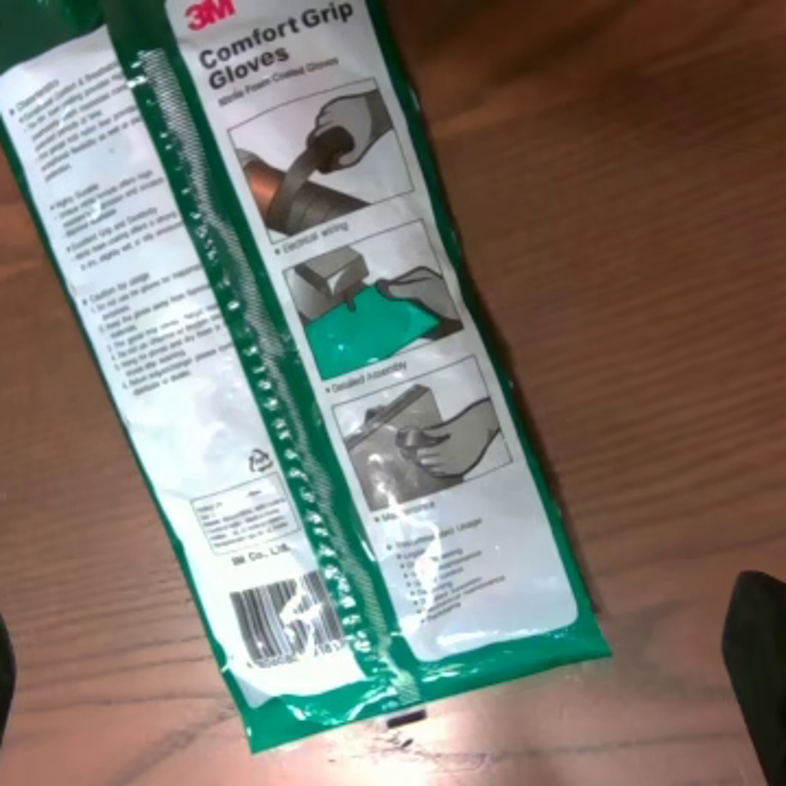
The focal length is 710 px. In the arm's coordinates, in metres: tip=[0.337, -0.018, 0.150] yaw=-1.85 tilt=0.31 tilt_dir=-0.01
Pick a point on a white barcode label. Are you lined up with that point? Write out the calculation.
White barcode label: at (284, 612)
Going straight down, the gripper lands at: (388, 440)
Offset right in the image ≈ -0.036 m
Offset up in the image ≈ -0.064 m
Image right, in the arm's axes = (cos(yaw), sin(yaw)) = (cos(-1.85), sin(-1.85)) = (-0.276, -0.961)
Image up, in the arm's axes = (-sin(yaw), cos(yaw)) = (0.961, -0.276)
Move = offset right * image right + offset up * image up = -0.036 * (-0.276, -0.961) + (-0.064) * (0.961, -0.276) = (-0.052, 0.052) m
Target = tip + move = (0.337, -0.018) + (-0.052, 0.052) = (0.285, 0.034) m
Distance to move = sqrt((-0.052)^2 + 0.052^2) = 0.074 m
Lined up (within 0.02 m)? 0.074 >= 0.02, so no
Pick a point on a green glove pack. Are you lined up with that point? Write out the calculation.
Green glove pack: at (208, 121)
Going straight down, the gripper lands at: (388, 440)
Offset right in the image ≈ -0.058 m
Offset up in the image ≈ 0.102 m
Image right, in the arm's axes = (cos(yaw), sin(yaw)) = (cos(-1.85), sin(-1.85)) = (-0.276, -0.961)
Image up, in the arm's axes = (-sin(yaw), cos(yaw)) = (0.961, -0.276)
Move = offset right * image right + offset up * image up = -0.058 * (-0.276, -0.961) + 0.102 * (0.961, -0.276) = (0.114, 0.028) m
Target = tip + move = (0.337, -0.018) + (0.114, 0.028) = (0.451, 0.010) m
Distance to move = sqrt(0.114^2 + 0.028^2) = 0.117 m
Lined up (within 0.02 m)? 0.117 >= 0.02, so no
